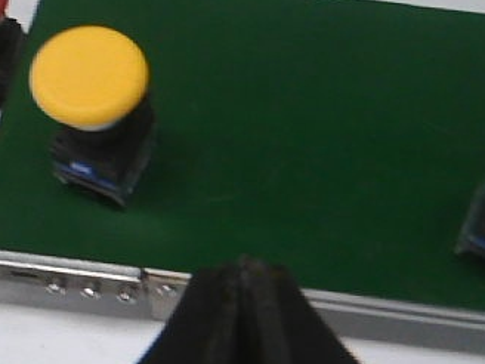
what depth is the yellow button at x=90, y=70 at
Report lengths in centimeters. approximately 25.2 centimeters
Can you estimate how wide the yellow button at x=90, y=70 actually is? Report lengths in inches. approximately 1.6 inches
